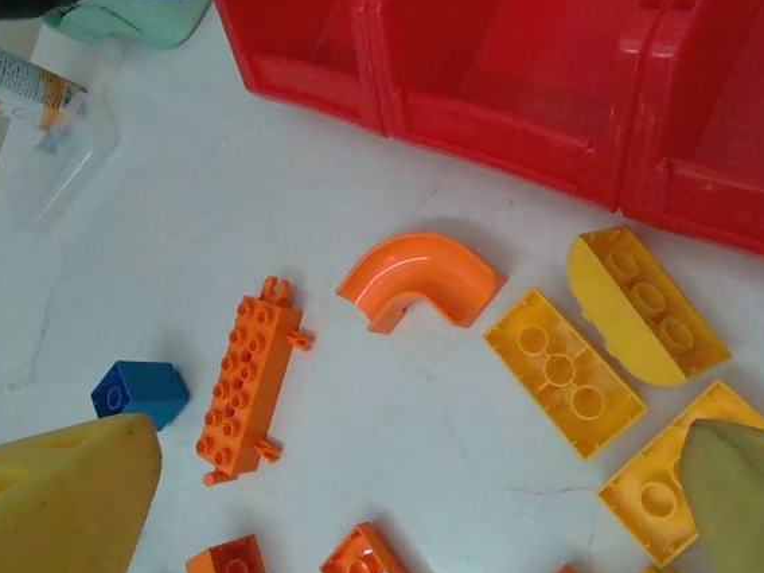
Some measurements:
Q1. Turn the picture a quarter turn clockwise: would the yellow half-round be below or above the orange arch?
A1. below

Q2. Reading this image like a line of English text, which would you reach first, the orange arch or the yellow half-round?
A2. the orange arch

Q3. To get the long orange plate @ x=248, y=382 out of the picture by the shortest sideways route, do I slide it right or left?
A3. left

